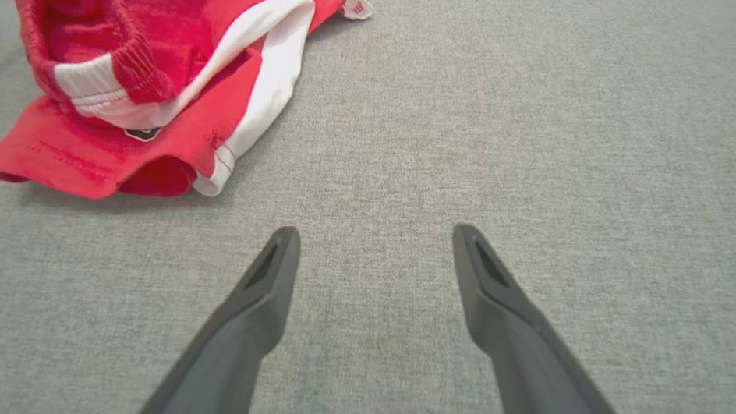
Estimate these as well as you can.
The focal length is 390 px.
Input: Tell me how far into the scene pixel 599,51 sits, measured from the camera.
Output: 22.8 cm
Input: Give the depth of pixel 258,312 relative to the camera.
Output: 7.9 cm
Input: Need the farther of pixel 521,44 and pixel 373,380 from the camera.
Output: pixel 521,44
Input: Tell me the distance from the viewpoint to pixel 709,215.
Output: 15.8 cm
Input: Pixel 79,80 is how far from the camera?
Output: 15.0 cm
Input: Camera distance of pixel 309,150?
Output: 17.9 cm
